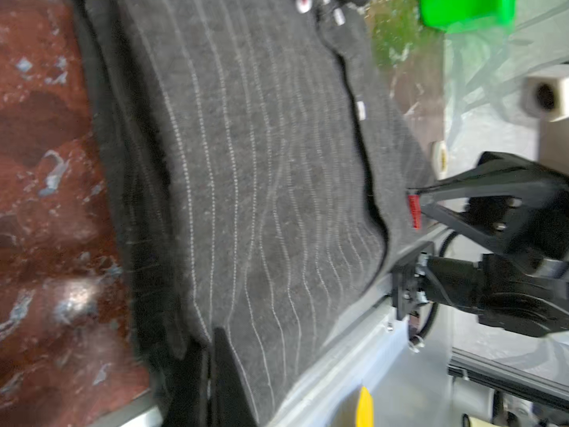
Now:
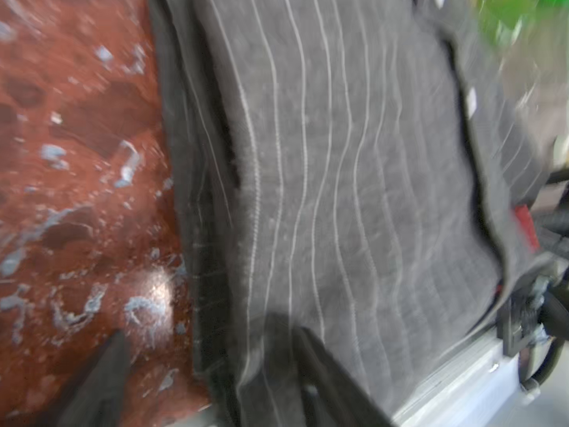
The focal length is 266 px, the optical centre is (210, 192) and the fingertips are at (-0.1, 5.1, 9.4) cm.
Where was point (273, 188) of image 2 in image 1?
[204, 182]
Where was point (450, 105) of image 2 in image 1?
[344, 112]
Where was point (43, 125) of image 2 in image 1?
out of view
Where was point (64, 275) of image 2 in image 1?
out of view
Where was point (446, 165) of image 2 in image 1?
[340, 162]
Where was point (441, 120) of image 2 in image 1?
[337, 125]
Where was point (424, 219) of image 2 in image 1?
[322, 206]
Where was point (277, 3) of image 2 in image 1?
[195, 23]
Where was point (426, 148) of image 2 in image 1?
[324, 148]
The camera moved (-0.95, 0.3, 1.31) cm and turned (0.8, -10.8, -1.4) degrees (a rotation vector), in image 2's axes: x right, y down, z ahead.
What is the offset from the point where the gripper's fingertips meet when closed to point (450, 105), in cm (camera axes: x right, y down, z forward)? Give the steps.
Match in image 1: (344, 112)
Lens distortion: small
With the camera's turn undone = (344, 112) rotated by (-0.8, 10.8, 1.4) degrees = (416, 111)
Shift in x = 416 − 450 = -34 px
Pixels from centre = 416 − 210 = 206 px
Depth = (focal length × move right − pixels from centre × move ahead) / shift = (266 × (-0.95) − 206 × 1.31) / (-34) = (-252.7 − 269.86) / (-34) = -522.56 / (-34) = 15.4 cm
Right of the camera ≈ 13.9 cm
Down from the camera ≈ -4.7 cm
From the fingertips = (right, down, depth) − fingertips = (13.9, -4.7, 15.4) − (-0.1, 5.1, 9.4) = (14.0, -9.8, 6.0) cm
Is that point where the fingertips would close? no
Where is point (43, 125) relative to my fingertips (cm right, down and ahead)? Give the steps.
Match in image 1: out of view, so can't triangulate
Depth ≈ 8.8 cm
Right of the camera = (x − centre x) × depth / focal length = (43 − 210) × 8.8 / 266 = -5.5 cm
Down from the camera = (y − centre y) × depth / focal length = (125 − 192) × 8.8 / 266 = -2.2 cm
From the fingertips = (right, down, depth) − fingertips = (-5.5, -2.2, 8.8) − (-0.1, 5.1, 9.4) = (-5.4, -7.3, -0.6) cm
Is that point where the fingertips would close? no
